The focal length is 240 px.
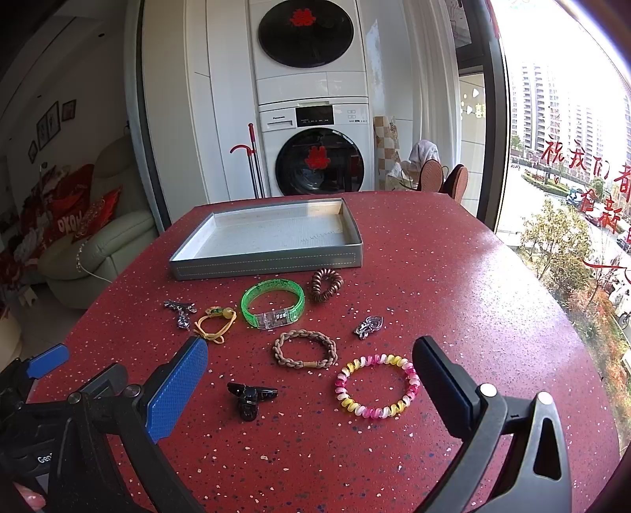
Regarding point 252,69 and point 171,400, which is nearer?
point 171,400

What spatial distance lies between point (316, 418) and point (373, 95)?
1551mm

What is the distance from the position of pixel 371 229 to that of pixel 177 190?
3.482ft

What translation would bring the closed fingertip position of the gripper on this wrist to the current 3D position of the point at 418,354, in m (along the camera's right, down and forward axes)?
(0.049, 0.002, -0.031)

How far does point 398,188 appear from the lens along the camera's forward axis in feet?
3.54

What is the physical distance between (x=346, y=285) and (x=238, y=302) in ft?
0.46

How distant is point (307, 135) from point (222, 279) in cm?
111.7

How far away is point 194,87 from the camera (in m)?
0.82

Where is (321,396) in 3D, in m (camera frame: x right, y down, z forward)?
(0.011, 0.107, 0.185)

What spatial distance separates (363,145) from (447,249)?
1065 mm

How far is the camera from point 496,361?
177 millimetres

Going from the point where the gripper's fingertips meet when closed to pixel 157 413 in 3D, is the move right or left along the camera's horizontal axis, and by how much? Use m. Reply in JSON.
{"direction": "left", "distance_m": 0.052}

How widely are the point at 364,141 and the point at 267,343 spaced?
127.5 centimetres

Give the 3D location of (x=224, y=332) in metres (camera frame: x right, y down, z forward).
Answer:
(-0.090, 0.067, 0.242)

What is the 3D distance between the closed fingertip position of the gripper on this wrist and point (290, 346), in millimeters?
114

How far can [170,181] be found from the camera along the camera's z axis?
1.03 metres

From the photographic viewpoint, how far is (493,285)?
0.876 ft

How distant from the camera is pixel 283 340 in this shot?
0.771 feet

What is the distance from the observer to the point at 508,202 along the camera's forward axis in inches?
33.18

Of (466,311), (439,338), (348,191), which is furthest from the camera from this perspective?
(348,191)

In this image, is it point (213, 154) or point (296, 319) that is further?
point (213, 154)

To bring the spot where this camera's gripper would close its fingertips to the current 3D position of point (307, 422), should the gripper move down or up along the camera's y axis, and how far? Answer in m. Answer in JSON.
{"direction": "down", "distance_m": 0.085}

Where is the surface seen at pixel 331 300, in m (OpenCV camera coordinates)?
(0.027, 0.037, 0.288)

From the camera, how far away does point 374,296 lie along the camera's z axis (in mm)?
285

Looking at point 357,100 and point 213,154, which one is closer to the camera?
point 357,100

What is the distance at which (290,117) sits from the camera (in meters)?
1.11

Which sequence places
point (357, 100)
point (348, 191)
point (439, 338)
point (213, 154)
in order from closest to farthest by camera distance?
1. point (439, 338)
2. point (357, 100)
3. point (213, 154)
4. point (348, 191)
